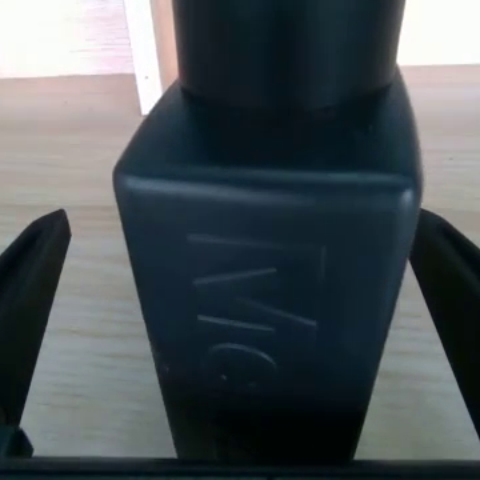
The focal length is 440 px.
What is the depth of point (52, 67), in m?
0.421
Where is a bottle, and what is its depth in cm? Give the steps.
Pixel: (268, 168)
Edges: (124, 232), (412, 232)
Apparent span = 412 − 124 = 288 px
Real span ≈ 3.5 cm
Distance from the camera = focal length × real span ÷ apparent span = 440 × 3.5 ÷ 288 = 5.3 cm
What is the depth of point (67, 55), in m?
0.410
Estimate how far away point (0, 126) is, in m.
0.341
